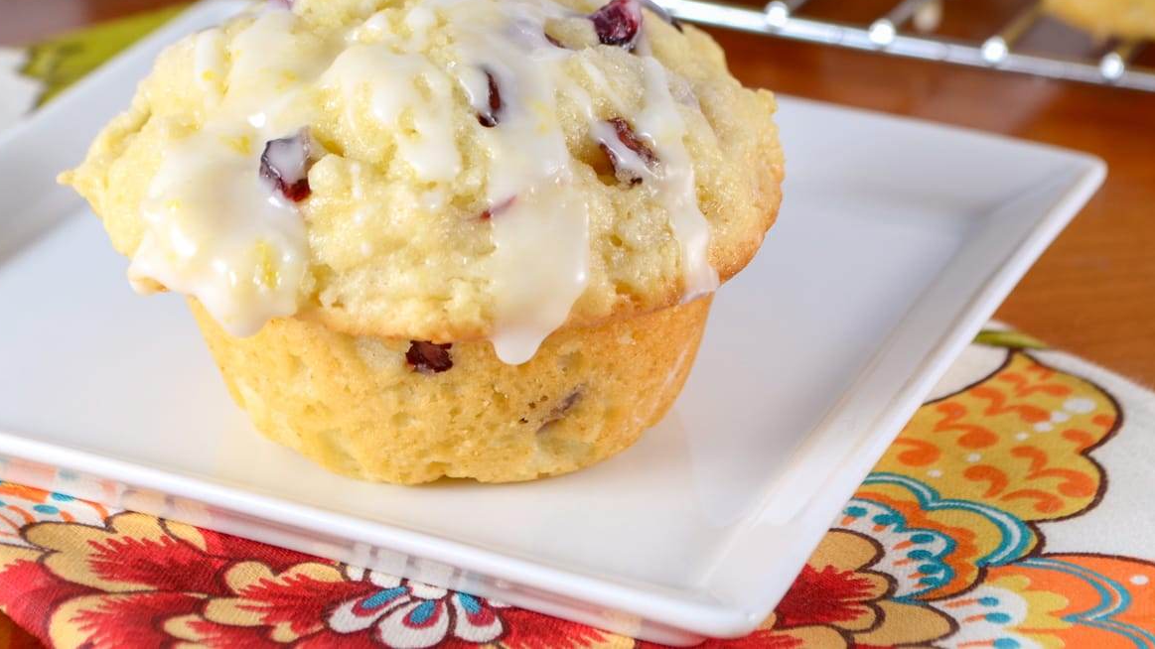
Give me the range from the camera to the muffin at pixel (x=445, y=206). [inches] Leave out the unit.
13.8
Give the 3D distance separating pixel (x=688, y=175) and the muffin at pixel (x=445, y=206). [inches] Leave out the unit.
1.2
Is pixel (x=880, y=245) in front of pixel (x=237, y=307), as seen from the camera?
No.
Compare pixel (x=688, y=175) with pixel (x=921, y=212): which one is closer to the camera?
pixel (x=688, y=175)
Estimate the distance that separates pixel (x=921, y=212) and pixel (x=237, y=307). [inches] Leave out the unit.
4.9
